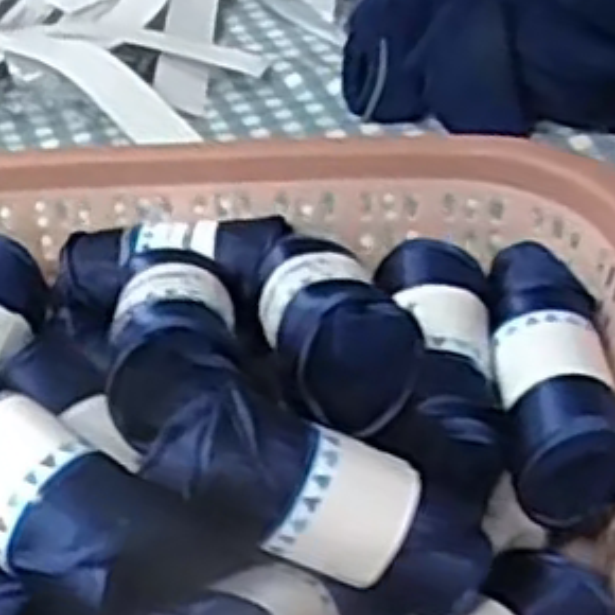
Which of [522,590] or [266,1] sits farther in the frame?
[266,1]

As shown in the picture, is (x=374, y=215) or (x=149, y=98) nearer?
(x=374, y=215)

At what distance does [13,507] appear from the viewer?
1.144 feet

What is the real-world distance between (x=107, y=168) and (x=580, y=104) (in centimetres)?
29.2

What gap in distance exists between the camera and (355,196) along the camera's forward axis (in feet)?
1.677

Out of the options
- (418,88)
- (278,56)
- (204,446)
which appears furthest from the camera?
(278,56)

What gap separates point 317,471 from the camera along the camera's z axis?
1.186 feet

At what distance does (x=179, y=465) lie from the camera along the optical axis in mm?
354

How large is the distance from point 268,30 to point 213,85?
9.3 centimetres

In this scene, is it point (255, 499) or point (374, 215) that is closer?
point (255, 499)

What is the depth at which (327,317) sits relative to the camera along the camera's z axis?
0.391 m

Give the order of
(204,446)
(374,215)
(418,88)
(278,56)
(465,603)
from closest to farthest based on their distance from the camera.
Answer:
(204,446), (465,603), (374,215), (418,88), (278,56)

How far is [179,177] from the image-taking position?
0.515 metres

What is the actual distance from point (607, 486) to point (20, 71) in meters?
0.503

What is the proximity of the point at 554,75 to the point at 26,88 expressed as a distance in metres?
0.331

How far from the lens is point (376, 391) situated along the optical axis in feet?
1.306

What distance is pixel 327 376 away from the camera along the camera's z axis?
39.2cm

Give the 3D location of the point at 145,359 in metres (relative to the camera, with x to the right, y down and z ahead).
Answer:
(-0.052, 0.017, 0.398)

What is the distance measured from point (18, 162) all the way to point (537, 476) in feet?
0.834

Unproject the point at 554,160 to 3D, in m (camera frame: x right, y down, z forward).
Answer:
(0.096, -0.057, 0.482)

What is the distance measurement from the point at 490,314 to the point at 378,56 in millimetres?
318

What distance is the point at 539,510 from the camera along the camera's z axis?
40.8 centimetres

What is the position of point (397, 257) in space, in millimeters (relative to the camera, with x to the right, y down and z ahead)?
(34, -19, 469)
